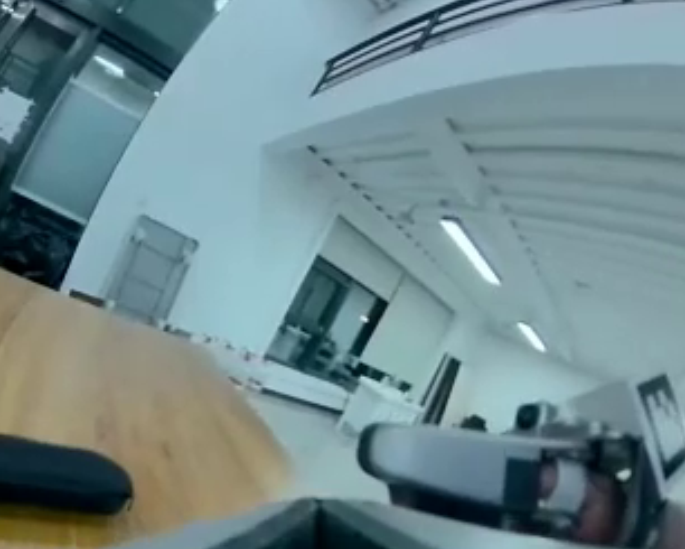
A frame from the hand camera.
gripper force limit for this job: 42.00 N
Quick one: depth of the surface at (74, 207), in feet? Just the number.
8.6
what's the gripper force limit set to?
the gripper force limit is 42.00 N.
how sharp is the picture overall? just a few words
soft and a bit blurry
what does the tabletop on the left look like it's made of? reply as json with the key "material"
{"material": "wood"}
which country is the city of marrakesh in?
marrakesh is in morocco.
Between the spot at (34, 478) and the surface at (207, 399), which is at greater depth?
surface at (207, 399)
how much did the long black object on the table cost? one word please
unknown
